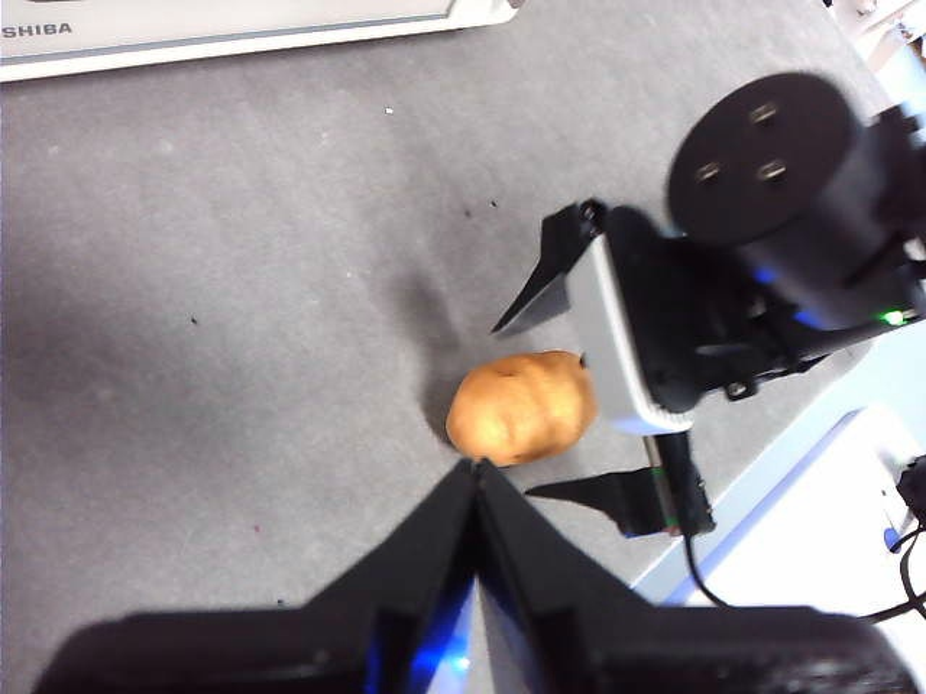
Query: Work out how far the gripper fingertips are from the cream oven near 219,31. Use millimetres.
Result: 342 mm
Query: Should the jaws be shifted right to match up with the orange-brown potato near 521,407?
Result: yes
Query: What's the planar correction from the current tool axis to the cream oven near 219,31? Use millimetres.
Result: 140 mm to the left and 107 mm up
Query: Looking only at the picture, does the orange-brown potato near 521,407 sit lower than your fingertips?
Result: no
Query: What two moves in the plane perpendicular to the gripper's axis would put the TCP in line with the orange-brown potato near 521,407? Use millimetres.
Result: 24 mm to the right and 79 mm down
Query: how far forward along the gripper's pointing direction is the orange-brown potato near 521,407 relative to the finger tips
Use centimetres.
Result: 20.7 cm
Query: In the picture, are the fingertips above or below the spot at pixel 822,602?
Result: above
